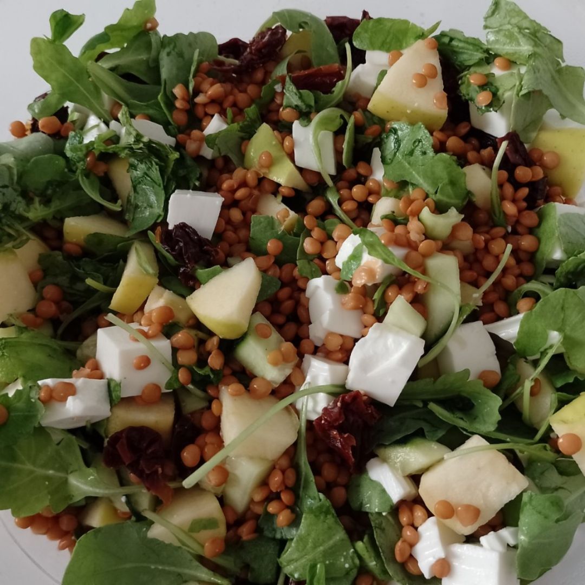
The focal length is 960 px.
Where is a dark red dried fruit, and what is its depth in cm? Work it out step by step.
Position in the image: (348, 427)
Edges: (348, 392), (352, 472)
Apparent span = √((352 − 348)² + (472 − 392)²) = 80 px
Actual span ≈ 2.2 cm
Distance = focal length × actual span / apparent span = 960 × 2.2 / 80 = 26.4 cm
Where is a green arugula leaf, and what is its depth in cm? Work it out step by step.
Position in the image: (458, 400)
Edges: (407, 384), (499, 415)
Apparent span = √((499 − 407)² + (415 − 384)²) = 97 px
Actual span ≈ 2.8 cm
Distance = focal length × actual span / apparent span = 960 × 2.8 / 97 = 27.7 cm
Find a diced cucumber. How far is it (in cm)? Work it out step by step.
Position in the image: (439, 294)
Edges: (434, 340), (445, 254)
Apparent span = √((445 − 434)² + (340 − 254)²) = 87 px
Actual span ≈ 2.5 cm
Distance = focal length × actual span / apparent span = 960 × 2.5 / 87 = 27.6 cm
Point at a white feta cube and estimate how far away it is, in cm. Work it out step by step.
Position in the image: (384, 362)
Edges: (363, 391), (405, 331)
Apparent span = √((405 − 363)² + (391 − 331)²) = 73 px
Actual span ≈ 2.1 cm
Distance = focal length × actual span / apparent span = 960 × 2.1 / 73 = 27.6 cm
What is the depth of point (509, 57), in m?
0.302
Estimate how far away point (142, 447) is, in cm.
26.7
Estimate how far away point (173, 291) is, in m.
0.292
